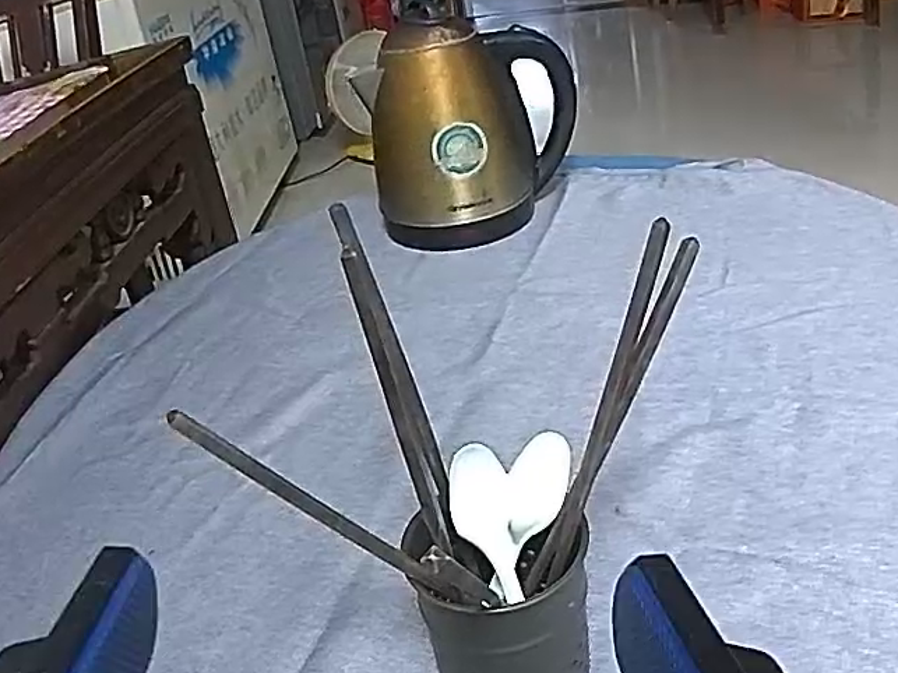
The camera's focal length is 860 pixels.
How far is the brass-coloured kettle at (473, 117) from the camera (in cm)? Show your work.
Actual span ≈ 21.4 cm
Endpoints: (473, 27), (473, 246)
Span in pixels = 246 − 27 = 219 px
Distance = focal length × actual span / span in pixels = 860 × 21.4 / 219 = 84.0 cm
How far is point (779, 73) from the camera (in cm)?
303.8
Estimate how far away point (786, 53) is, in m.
3.215
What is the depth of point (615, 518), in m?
0.493
